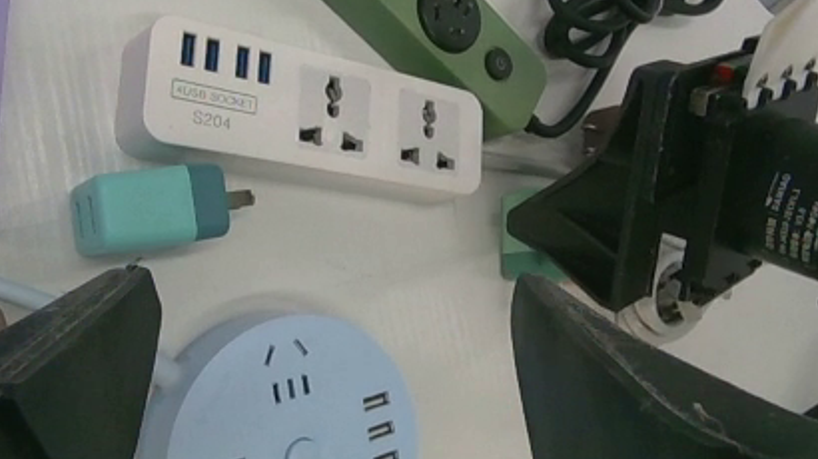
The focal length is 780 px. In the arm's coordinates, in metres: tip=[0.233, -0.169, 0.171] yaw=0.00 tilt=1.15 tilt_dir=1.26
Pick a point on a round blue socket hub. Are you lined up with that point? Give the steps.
Round blue socket hub: at (278, 454)
Where the gripper would land, going straight down: (97, 301)
Offset right in the image ≈ 0.061 m
Offset up in the image ≈ -0.054 m
Image right, in the arm's axes = (cos(yaw), sin(yaw)) = (cos(0.00), sin(0.00)) = (1.000, 0.000)
Image up, in the arm's axes = (-sin(yaw), cos(yaw)) = (0.000, 1.000)
Move = offset right × image right + offset up × image up = 0.061 × (1.000, 0.000) + (-0.054) × (0.000, 1.000) = (0.061, -0.054) m
Goal = tip + move = (0.233, -0.169) + (0.061, -0.054) = (0.294, -0.223) m
Length of the move = √(0.061² + (-0.054)²) = 0.081 m
Lined up (within 0.02 m)? 0.081 ≥ 0.02, so no
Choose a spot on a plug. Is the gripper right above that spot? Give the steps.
Plug: at (140, 210)
Where the gripper would land, going straight down: (97, 301)
Offset right in the image ≈ 0.001 m
Offset up in the image ≈ 0.029 m
Image right, in the arm's axes = (cos(yaw), sin(yaw)) = (cos(0.00), sin(0.00)) = (1.000, 0.000)
Image up, in the arm's axes = (-sin(yaw), cos(yaw)) = (0.000, 1.000)
Move = offset right × image right + offset up × image up = 0.001 × (1.000, 0.000) + 0.029 × (0.000, 1.000) = (0.001, 0.029) m
Goal = tip + move = (0.233, -0.169) + (0.001, 0.029) = (0.234, -0.140) m
Length of the move = √(0.001² + 0.029²) = 0.029 m
Lined up (within 0.02 m)? 0.029 ≥ 0.02, so no
